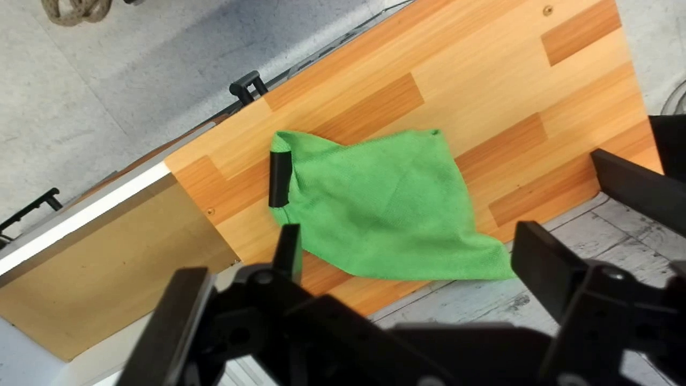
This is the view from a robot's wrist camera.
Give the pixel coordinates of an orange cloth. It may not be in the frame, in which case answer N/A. N/A
Where along the depth axis is the surface at [663, 214], counting from the camera? In inches, please. 11.4
Compute the depth of the green cloth at [380, 209] in camera coordinates. In inches, please. It may not be in the frame, in which case answer N/A. 12.3
